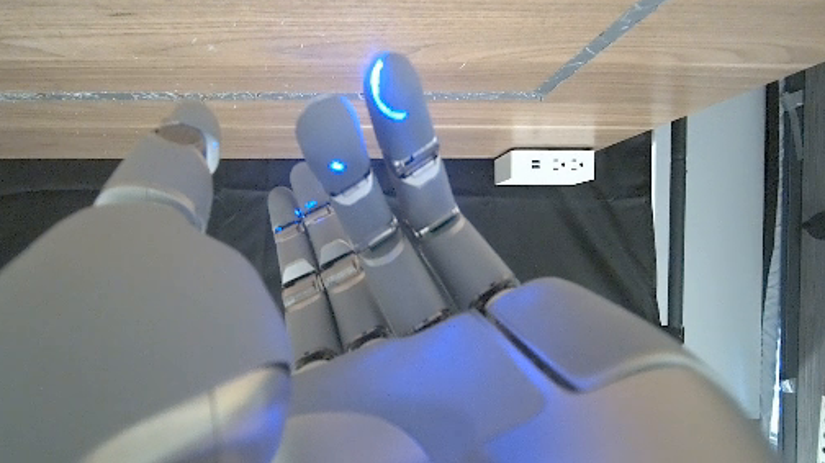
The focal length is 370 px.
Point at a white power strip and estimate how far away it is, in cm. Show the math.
Position in the image: (527, 166)
Opposite edges: (495, 166), (593, 166)
Size in the image = 593 - 495 = 98 px
Physical size ≈ 15.3 cm
Distance from the camera = focal length × physical size / size in the image = 370 × 15.3 / 98 = 57.8 cm
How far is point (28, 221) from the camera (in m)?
0.624
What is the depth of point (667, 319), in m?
0.591
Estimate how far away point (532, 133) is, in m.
0.504
